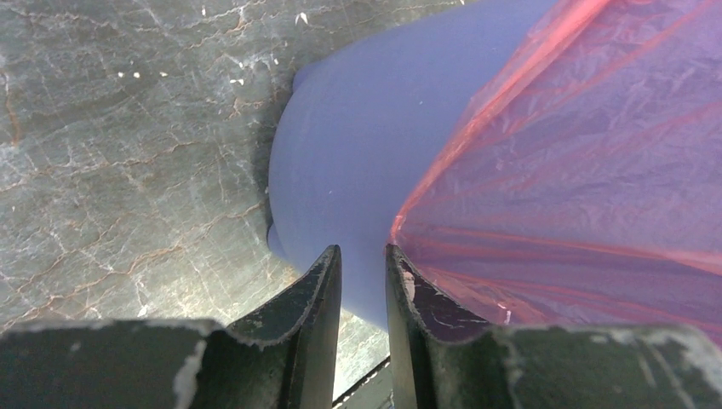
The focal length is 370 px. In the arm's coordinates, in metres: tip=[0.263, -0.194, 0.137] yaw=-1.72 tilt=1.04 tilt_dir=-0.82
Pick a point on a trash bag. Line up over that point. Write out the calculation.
Trash bag: pixel (558, 221)
Going straight down, the gripper lands at: (218, 216)
Offset right in the image ~ 0.010 m
Offset up in the image ~ 0.019 m
Image right, in the arm's axes = (cos(yaw), sin(yaw)) = (cos(-1.72), sin(-1.72)) = (-0.149, -0.989)
Image up, in the arm's axes = (-sin(yaw), cos(yaw)) = (0.989, -0.149)
Move = offset right * image right + offset up * image up = 0.010 * (-0.149, -0.989) + 0.019 * (0.989, -0.149) = (0.017, -0.013) m
Goal = tip + move = (0.263, -0.194) + (0.017, -0.013) = (0.280, -0.207) m
Length of the move = sqrt(0.017**2 + (-0.013)**2) = 0.021 m
Lined up to begin with (within 0.02 m)? 0.021 >= 0.02, so no
